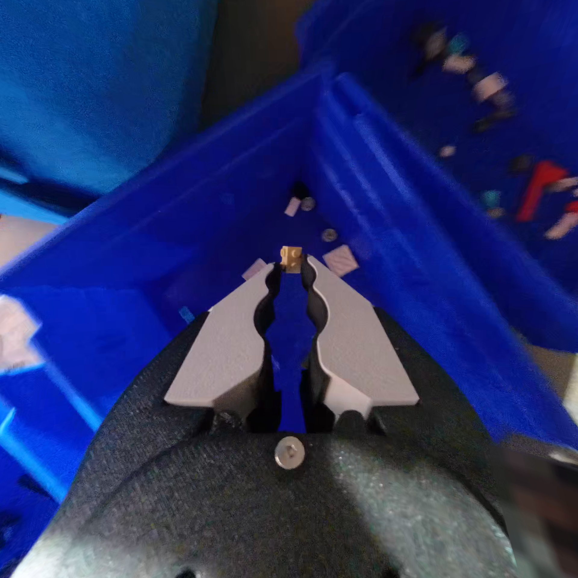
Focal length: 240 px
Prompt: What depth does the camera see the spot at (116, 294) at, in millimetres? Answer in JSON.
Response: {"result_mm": 192}

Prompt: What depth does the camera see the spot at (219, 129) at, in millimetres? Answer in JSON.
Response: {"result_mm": 127}

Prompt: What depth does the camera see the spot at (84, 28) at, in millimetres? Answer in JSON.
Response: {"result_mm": 70}

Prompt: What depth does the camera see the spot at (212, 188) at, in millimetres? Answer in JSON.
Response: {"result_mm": 163}

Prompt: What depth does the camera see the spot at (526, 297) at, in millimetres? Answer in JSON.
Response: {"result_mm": 168}

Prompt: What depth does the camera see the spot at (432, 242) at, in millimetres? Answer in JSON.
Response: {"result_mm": 141}

